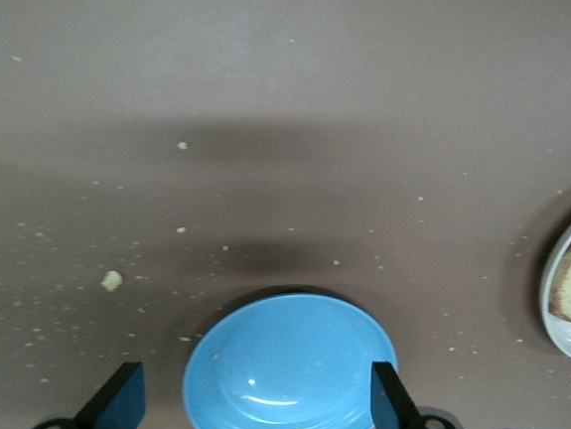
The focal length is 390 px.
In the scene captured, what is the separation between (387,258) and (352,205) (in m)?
0.063

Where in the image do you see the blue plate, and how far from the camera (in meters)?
(286, 373), 0.368 meters

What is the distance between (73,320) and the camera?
33.3cm

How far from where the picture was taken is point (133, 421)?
0.138 metres

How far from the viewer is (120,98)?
0.284m

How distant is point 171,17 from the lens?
27.2 cm

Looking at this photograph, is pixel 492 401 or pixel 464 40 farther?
pixel 492 401

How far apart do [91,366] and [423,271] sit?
1.050ft

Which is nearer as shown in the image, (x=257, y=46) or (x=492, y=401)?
(x=257, y=46)

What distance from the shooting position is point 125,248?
318mm

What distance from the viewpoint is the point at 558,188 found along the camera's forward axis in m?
0.346

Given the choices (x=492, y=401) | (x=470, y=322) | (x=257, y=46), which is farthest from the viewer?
(x=492, y=401)

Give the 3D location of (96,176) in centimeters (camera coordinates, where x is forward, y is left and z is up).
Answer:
(29.8, 14.7, 3.0)

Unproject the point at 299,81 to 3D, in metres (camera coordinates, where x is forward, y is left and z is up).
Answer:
(0.295, -0.010, 0.101)

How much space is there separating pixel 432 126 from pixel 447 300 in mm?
168

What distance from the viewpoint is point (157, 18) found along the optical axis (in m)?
0.271

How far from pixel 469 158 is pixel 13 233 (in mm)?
381

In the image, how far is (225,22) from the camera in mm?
277
